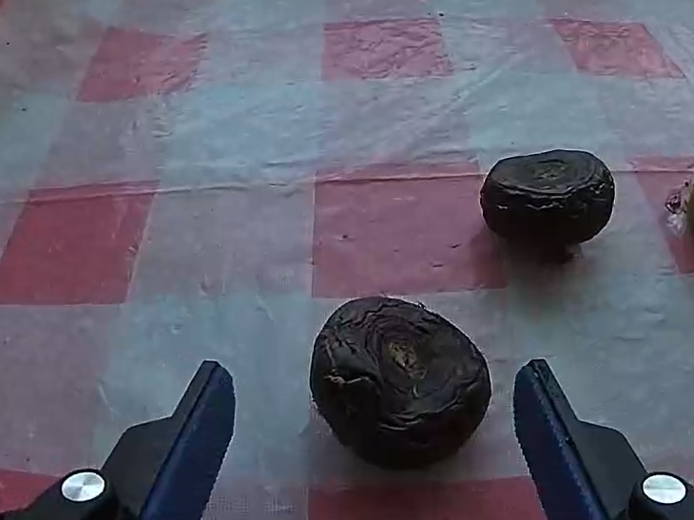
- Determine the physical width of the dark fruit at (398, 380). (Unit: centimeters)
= 4.0
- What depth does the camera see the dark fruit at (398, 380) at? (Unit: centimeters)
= 12.0
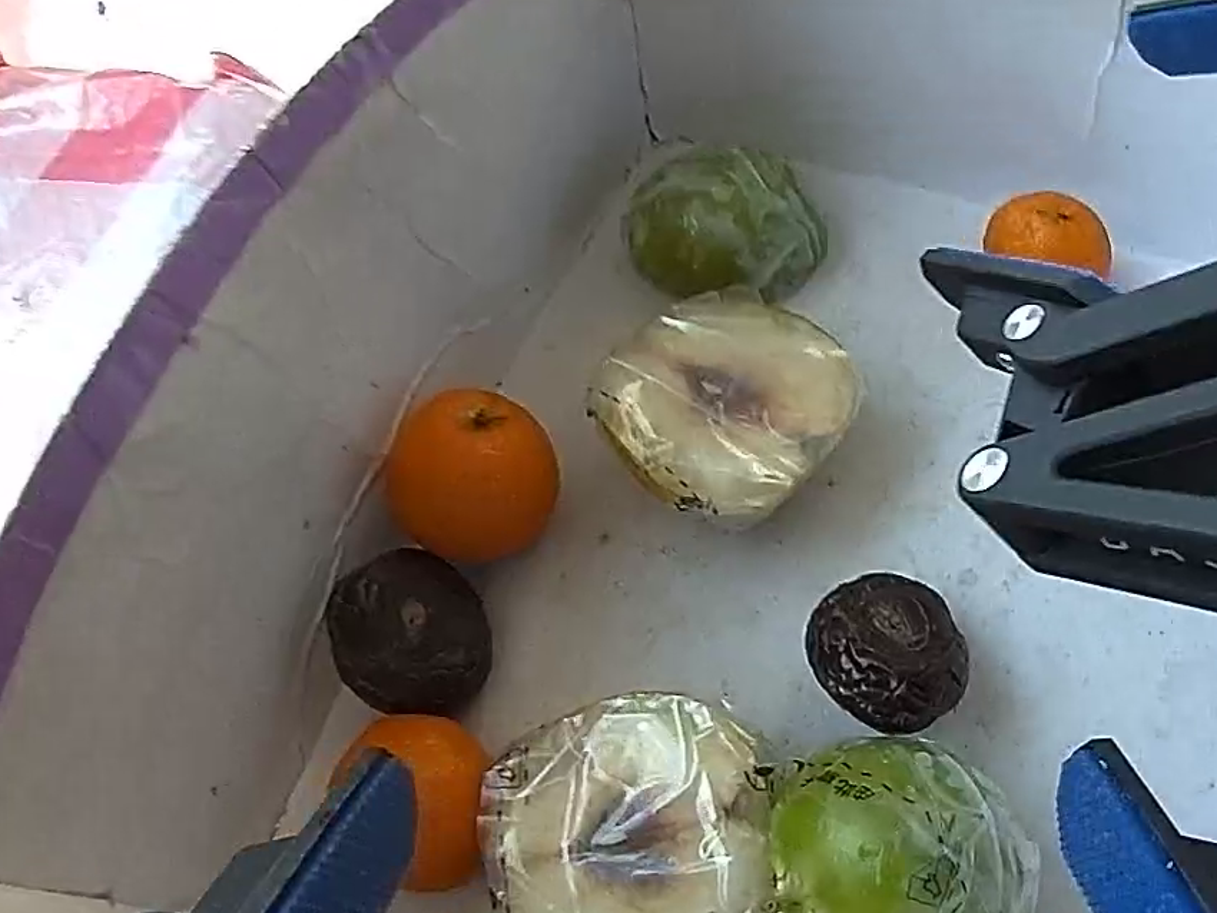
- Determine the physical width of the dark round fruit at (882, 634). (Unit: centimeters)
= 3.3
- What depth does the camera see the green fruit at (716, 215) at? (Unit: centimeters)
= 23.9
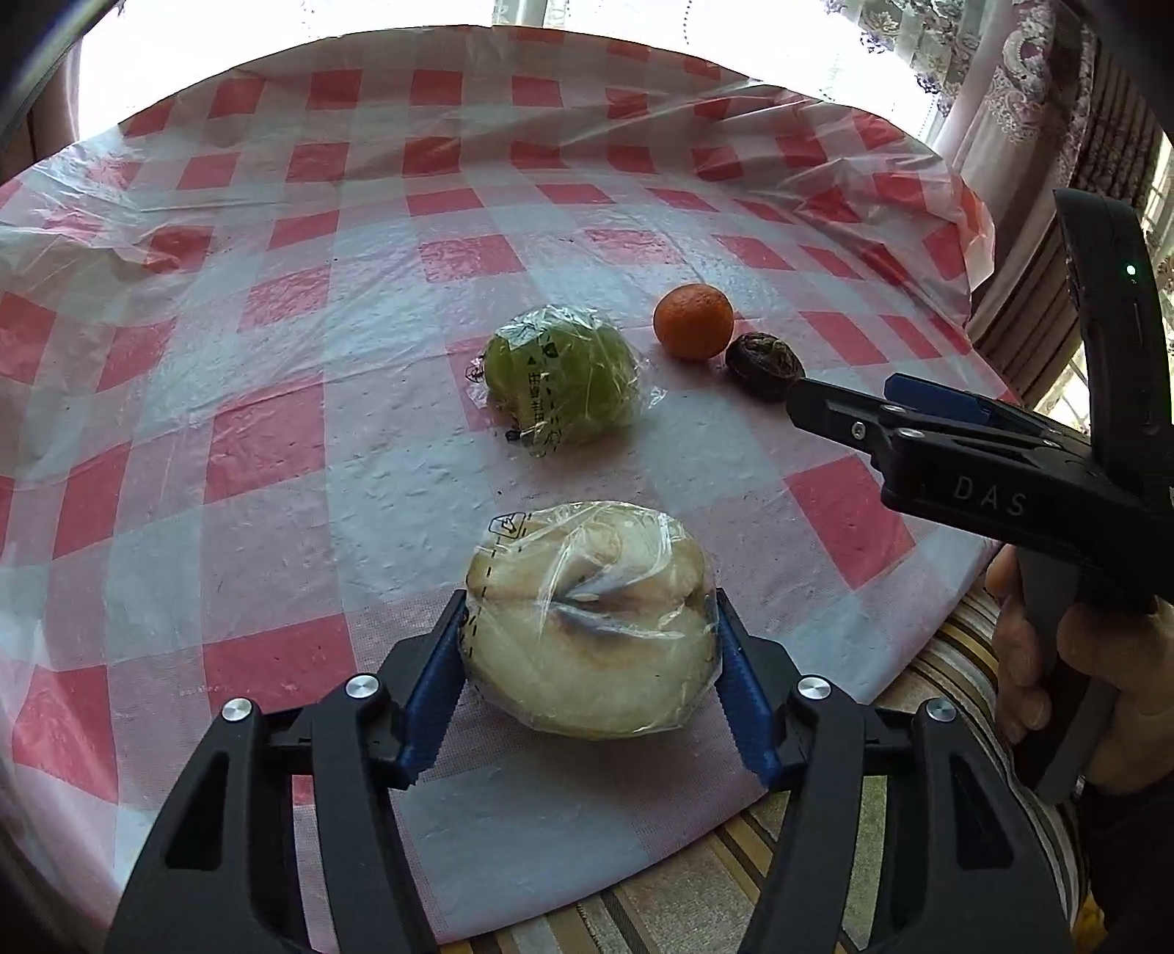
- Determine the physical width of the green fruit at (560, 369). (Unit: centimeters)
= 5.3
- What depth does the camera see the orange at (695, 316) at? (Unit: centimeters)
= 18.8
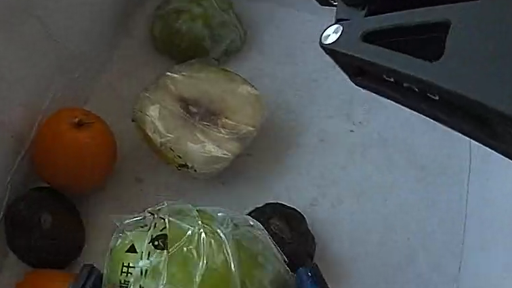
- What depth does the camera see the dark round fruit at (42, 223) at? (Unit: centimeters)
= 18.8
